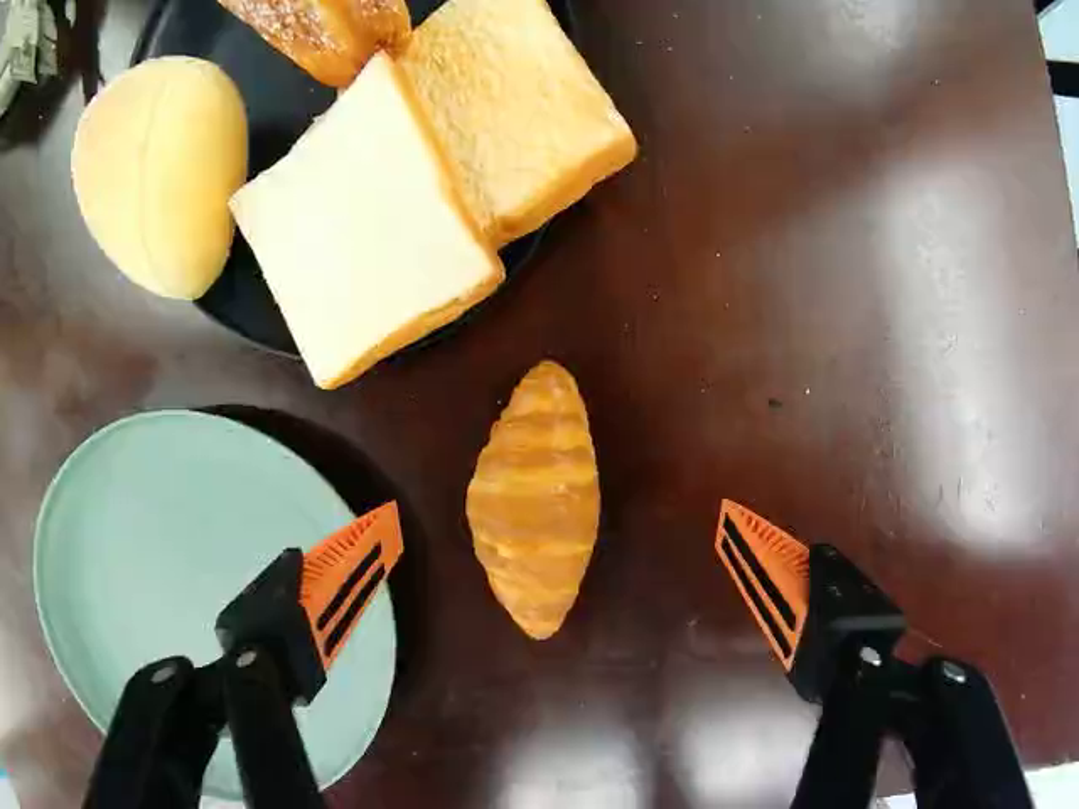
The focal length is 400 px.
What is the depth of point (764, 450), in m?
0.214
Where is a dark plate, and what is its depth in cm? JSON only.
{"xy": [282, 96], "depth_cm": 22.0}
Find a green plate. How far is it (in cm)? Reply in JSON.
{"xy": [166, 513], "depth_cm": 25.1}
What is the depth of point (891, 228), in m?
0.196
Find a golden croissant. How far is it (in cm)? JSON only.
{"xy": [533, 489], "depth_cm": 18.6}
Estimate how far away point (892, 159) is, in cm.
19.2
